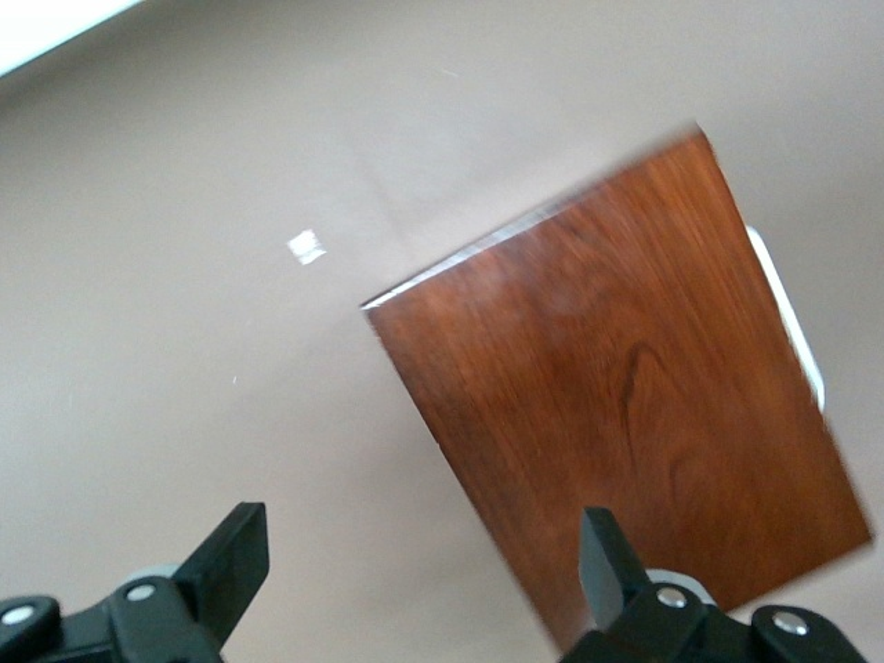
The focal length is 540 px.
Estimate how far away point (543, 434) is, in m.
0.38
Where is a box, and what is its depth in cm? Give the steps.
Location: (636, 416)
Edge pixels: (470, 500), (786, 332)
Size in pixels = sqrt((786 - 470)**2 + (500 - 332)**2) = 358 px
Real size ~ 25.3 cm
Distance = focal length * real size / size in pixels = 540 * 25.3 / 358 = 38.2 cm
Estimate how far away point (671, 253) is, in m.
0.36
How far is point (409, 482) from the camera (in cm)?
61.0
